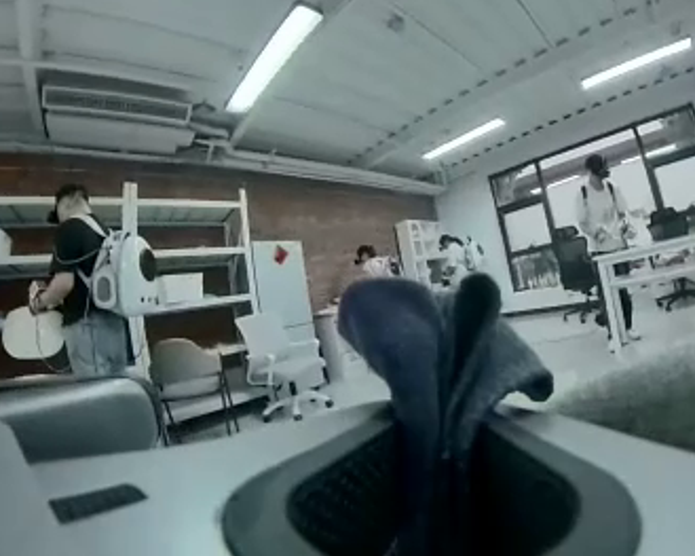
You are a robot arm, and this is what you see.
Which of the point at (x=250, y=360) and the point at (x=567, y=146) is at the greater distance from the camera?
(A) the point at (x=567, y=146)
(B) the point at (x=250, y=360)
A
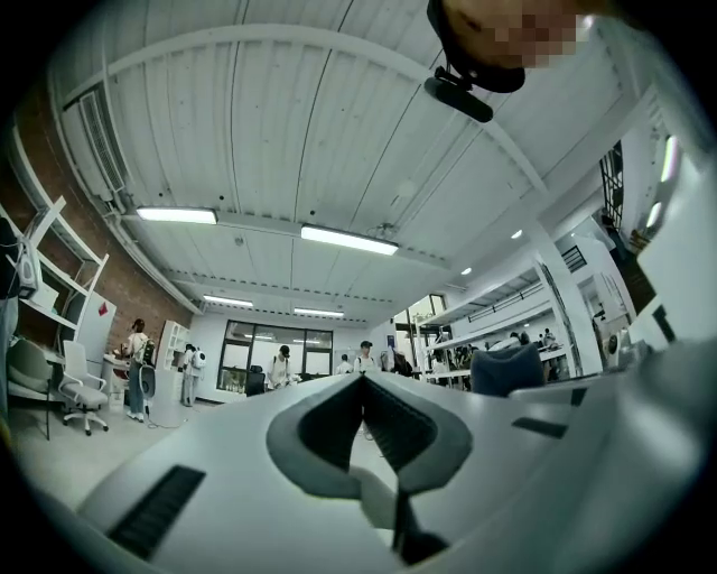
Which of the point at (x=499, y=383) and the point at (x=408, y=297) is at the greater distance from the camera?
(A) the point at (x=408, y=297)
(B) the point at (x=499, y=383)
A
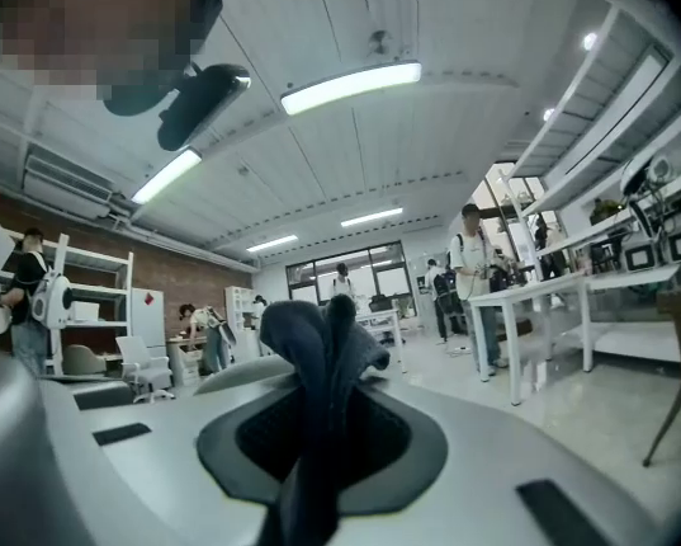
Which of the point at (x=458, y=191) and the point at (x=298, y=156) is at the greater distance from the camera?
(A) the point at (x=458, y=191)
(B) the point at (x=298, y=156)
A
